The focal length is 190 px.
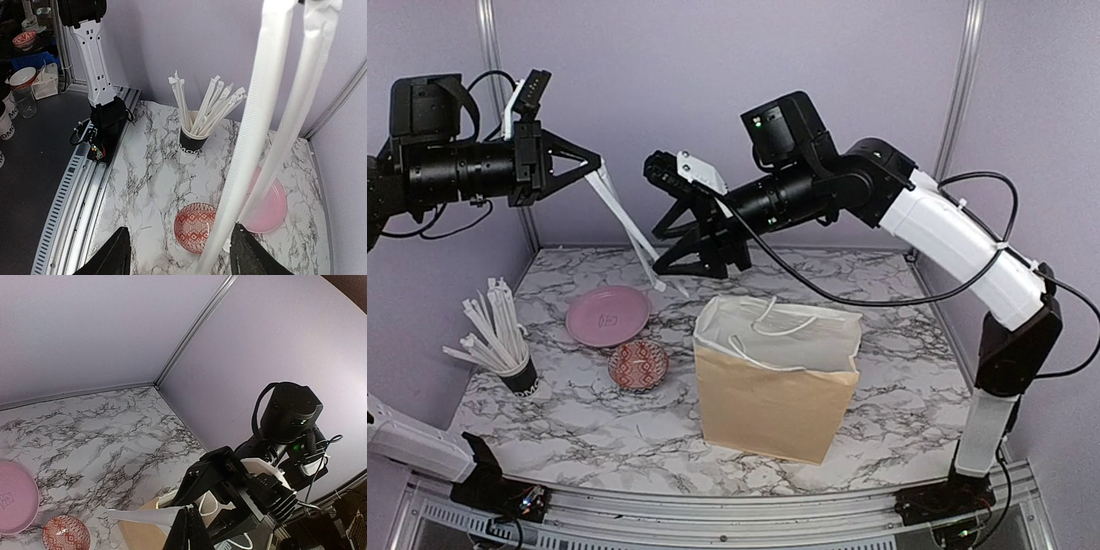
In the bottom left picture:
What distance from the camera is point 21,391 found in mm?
500

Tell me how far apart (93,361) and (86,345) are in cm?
8.7

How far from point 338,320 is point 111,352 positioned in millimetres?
904

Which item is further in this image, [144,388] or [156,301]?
[144,388]

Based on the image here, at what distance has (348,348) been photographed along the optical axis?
528 mm

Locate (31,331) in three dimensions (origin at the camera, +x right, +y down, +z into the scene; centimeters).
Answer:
(-44.3, -24.2, 39.0)

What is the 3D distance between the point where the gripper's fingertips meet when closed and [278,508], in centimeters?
7.8

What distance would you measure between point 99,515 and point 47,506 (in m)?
0.151

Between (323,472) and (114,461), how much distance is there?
63.0 centimetres

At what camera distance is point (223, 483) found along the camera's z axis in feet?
0.681

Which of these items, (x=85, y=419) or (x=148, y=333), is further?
(x=148, y=333)

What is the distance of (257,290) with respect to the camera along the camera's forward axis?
26.99 inches

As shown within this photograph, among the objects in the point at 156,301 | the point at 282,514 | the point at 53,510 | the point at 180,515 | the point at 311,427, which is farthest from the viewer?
the point at 156,301

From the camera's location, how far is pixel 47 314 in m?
0.391

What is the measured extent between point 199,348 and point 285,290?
19.27 inches

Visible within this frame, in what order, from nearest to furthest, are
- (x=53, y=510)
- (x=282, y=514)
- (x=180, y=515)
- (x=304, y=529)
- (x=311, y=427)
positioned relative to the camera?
(x=180, y=515) → (x=282, y=514) → (x=311, y=427) → (x=53, y=510) → (x=304, y=529)

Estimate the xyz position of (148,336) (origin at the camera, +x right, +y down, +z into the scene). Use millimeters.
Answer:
(-164, -336, 759)

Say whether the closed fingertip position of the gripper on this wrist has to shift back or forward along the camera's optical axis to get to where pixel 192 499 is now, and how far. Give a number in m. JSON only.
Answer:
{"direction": "forward", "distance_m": 0.099}

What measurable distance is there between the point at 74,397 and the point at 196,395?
1.883ft

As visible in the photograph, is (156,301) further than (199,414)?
No

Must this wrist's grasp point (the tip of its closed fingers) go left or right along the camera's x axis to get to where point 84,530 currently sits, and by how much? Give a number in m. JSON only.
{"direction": "left", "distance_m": 0.250}

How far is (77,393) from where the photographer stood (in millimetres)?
697

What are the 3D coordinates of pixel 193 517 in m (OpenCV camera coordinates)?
(0.003, 0.047, 0.081)

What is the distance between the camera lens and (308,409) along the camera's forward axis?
0.192 m

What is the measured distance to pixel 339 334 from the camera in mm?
537

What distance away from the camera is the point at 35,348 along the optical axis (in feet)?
1.443

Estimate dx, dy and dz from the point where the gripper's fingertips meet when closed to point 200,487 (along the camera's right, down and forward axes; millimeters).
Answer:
(13, 22, 102)
